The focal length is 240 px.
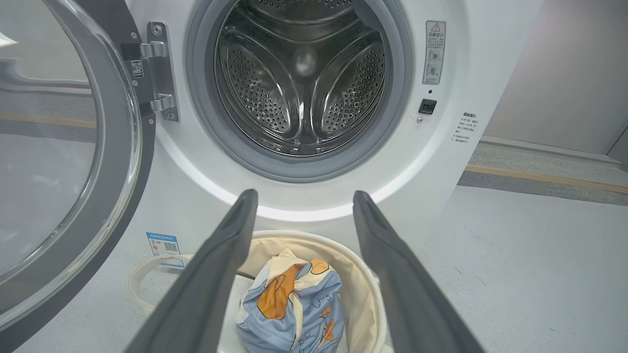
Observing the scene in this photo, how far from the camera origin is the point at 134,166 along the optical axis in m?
0.24

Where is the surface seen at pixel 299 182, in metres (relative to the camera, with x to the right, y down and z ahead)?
(-0.026, 0.024, 0.460)

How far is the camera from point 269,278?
382 mm

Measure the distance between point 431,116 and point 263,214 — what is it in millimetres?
349

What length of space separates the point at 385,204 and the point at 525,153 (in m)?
1.35

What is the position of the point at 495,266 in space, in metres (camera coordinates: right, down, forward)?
(0.579, 0.307, 0.747)

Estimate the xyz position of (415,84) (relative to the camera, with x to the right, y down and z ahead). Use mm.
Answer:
(152, -127, 355)

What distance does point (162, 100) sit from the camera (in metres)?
0.36

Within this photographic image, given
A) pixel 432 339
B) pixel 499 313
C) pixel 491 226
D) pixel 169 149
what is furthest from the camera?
pixel 491 226

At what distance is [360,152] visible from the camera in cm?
41.8

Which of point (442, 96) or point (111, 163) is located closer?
point (111, 163)

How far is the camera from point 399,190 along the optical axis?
0.44 metres

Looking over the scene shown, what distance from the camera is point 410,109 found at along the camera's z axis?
376 millimetres

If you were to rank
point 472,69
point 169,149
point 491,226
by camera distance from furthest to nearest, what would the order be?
point 491,226
point 169,149
point 472,69

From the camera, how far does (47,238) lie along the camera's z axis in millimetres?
239

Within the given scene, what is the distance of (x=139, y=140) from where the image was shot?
0.24 metres

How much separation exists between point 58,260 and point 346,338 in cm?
40.8

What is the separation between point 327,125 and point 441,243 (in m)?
0.56

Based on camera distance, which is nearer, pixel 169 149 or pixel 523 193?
pixel 169 149

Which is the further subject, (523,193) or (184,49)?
(523,193)

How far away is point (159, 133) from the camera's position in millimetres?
400

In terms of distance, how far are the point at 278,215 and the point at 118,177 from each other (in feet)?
0.94

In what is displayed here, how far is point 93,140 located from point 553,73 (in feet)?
5.75
